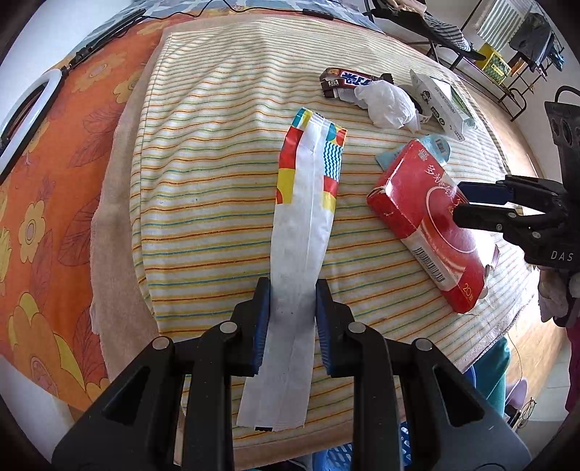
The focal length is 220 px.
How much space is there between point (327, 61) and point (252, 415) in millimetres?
324

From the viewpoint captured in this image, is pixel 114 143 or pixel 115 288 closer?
pixel 115 288

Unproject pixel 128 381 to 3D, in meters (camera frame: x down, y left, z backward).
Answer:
(0.047, 0.049, -0.042)

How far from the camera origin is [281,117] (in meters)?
0.16

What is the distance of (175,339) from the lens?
0.10 m

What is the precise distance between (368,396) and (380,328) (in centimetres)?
9.4

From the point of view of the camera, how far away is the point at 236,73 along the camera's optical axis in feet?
0.56

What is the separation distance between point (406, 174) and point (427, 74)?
1.027 ft

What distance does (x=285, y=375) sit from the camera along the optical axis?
96 mm

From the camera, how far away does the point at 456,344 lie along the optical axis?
134 mm

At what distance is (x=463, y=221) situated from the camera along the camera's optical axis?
128 millimetres

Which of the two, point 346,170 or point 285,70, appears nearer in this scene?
point 346,170

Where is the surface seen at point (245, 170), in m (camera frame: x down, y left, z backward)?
(-0.038, 0.030, -0.141)

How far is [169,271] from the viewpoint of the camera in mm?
111

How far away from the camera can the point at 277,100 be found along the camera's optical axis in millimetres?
166

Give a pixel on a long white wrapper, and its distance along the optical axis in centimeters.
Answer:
(303, 232), 11.6 centimeters

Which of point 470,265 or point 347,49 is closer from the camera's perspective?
point 470,265

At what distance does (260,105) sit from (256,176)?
0.218 feet
